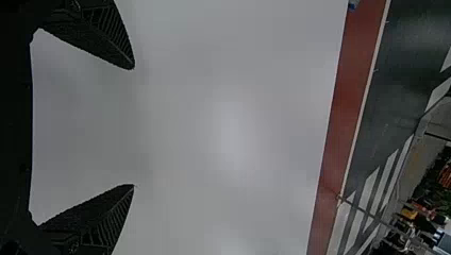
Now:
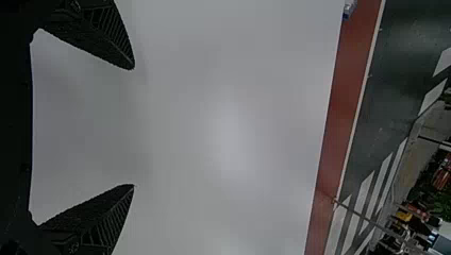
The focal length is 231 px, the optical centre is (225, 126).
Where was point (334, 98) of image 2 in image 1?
[339, 92]
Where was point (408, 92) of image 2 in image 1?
[414, 89]
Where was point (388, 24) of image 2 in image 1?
[396, 15]
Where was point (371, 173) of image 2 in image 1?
[376, 169]
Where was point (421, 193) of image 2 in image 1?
[427, 191]
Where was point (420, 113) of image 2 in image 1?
[427, 109]
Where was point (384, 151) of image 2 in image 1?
[390, 147]
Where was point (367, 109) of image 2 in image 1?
[372, 105]
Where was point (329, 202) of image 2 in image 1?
[333, 198]
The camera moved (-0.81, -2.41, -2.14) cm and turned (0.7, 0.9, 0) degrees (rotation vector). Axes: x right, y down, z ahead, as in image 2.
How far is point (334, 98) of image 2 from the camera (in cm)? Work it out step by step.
Match in image 1: (339, 92)
Lens distortion: small
With the camera's turn undone = (339, 92) rotated by (-0.7, -0.9, 0) degrees = (334, 95)
Disparity in y = 95 - 98 = -3 px, too small to triangulate
Depth by eye: about 231.5 cm
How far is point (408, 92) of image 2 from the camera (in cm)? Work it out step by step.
Match in image 1: (414, 89)
Lens distortion: small
With the camera's turn undone = (414, 89) rotated by (-0.7, -0.9, 0) degrees = (408, 92)
Disparity in x = 408 - 408 = 0 px, too small to triangulate
Depth by eye: about 417.4 cm
